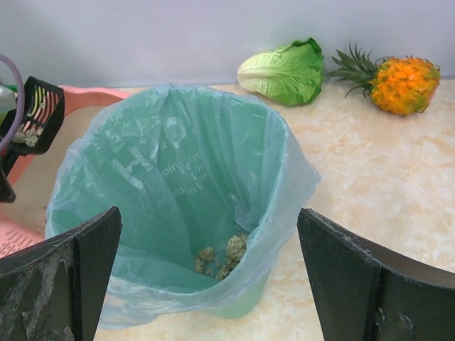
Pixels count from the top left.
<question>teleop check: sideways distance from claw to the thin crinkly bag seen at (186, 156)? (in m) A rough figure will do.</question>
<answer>0.04 m left or so.</answer>
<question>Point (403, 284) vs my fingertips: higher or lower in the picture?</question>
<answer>Point (403, 284) is lower in the picture.</answer>
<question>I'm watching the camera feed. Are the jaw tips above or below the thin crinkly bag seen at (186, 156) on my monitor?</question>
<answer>In the 2D image, the jaw tips are below the thin crinkly bag seen at (186, 156).</answer>
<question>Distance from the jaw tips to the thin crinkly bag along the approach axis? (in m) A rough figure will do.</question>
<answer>Approximately 0.20 m.</answer>
